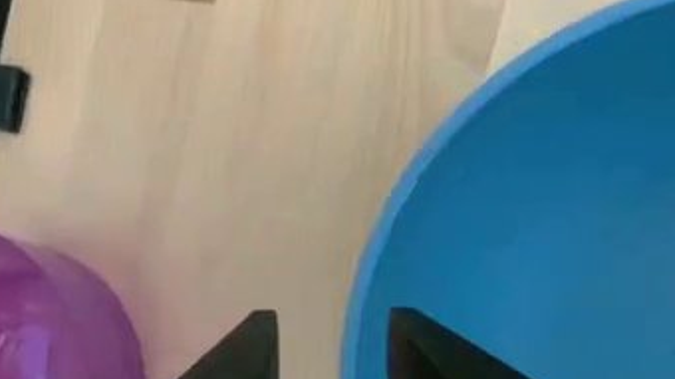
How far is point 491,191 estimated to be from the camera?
159mm

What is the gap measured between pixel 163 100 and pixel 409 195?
4.57 inches

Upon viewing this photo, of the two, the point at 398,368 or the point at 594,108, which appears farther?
the point at 594,108

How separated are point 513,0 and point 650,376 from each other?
0.11 metres

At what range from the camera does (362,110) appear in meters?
0.20

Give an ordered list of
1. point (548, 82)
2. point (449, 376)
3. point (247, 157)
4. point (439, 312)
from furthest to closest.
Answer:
point (247, 157), point (439, 312), point (548, 82), point (449, 376)

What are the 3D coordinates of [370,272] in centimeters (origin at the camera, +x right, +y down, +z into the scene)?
(0.6, 1.8, 13.6)

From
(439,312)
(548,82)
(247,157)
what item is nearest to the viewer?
(548,82)

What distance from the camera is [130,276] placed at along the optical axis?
0.716ft

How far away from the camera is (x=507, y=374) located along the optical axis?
0.08 metres

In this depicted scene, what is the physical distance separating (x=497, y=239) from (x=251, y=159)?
0.275 feet

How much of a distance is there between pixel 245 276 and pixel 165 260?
3.1 centimetres

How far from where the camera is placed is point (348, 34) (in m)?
0.20

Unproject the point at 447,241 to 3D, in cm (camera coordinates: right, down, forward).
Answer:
(2.6, 1.3, 15.8)

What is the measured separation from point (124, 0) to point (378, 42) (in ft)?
0.32

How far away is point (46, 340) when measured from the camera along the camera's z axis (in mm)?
217

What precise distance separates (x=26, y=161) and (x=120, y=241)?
2.12 inches

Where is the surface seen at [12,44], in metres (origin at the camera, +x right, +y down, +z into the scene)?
(-0.128, -0.057, 0.243)

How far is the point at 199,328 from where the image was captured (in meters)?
0.21

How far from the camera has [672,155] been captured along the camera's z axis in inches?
6.49

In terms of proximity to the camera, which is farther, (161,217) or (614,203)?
(161,217)

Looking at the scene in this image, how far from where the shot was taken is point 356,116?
20.1 cm
